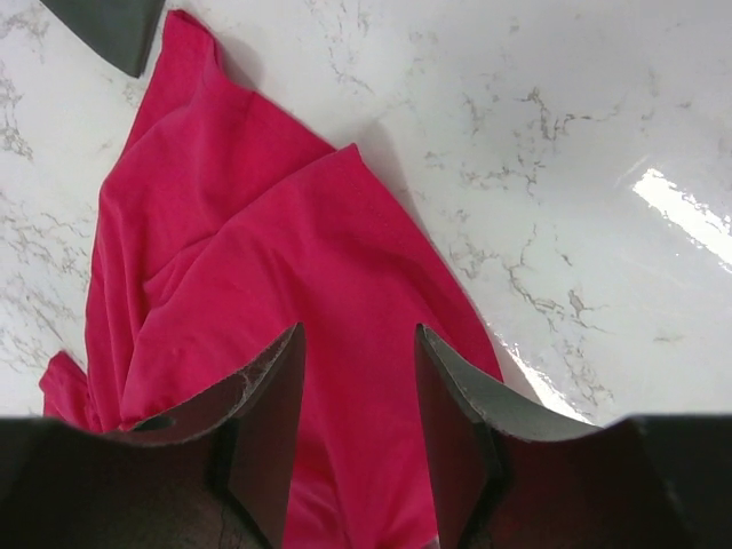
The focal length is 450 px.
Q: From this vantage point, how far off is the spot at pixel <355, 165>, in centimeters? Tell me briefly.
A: From the viewpoint of this photo, the spot at pixel <355, 165> is 23.9 centimeters away.
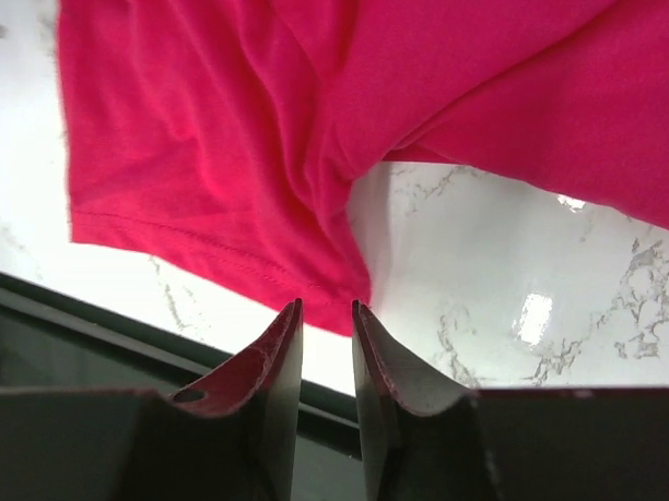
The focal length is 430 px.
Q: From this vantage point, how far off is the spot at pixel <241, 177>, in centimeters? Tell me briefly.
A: From the viewpoint of this photo, the spot at pixel <241, 177> is 17.1 centimeters away.
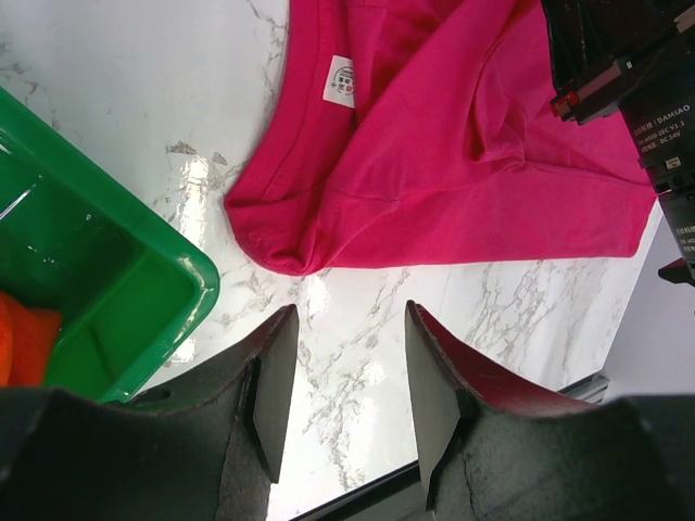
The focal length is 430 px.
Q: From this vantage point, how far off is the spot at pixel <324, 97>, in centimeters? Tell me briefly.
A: From the viewpoint of this photo, the spot at pixel <324, 97> is 24.6 centimeters away.
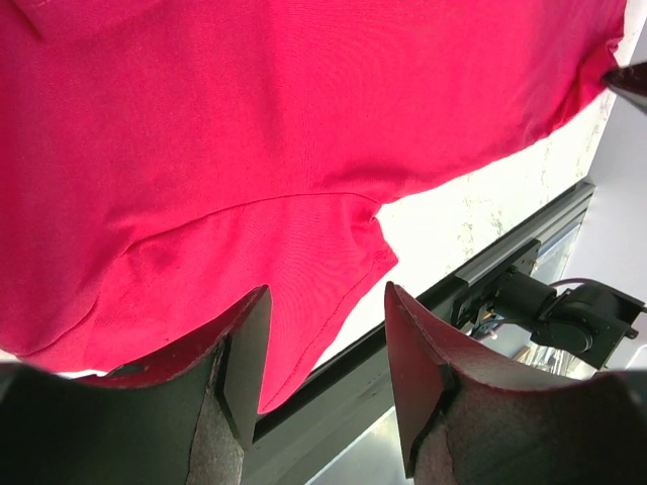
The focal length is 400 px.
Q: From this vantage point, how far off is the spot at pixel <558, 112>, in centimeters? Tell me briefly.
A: From the viewpoint of this photo, the spot at pixel <558, 112> is 41.0 centimeters away.
